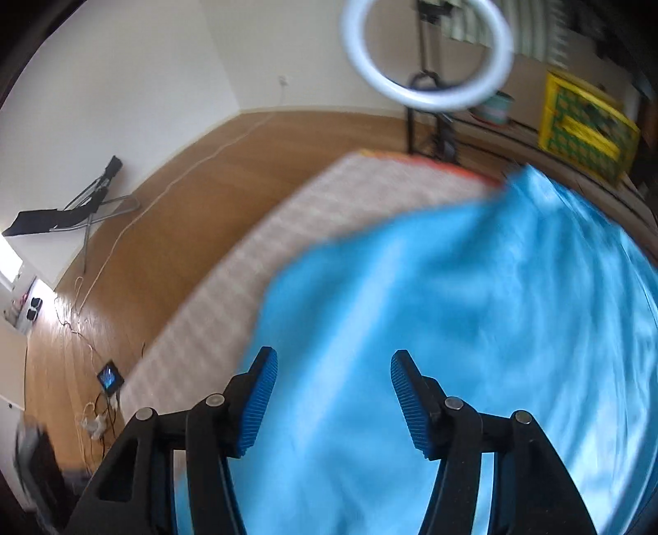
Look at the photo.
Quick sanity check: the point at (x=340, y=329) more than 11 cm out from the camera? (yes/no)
yes

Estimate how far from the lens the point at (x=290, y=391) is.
approx. 19.3 cm

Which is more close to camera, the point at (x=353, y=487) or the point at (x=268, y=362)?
the point at (x=268, y=362)

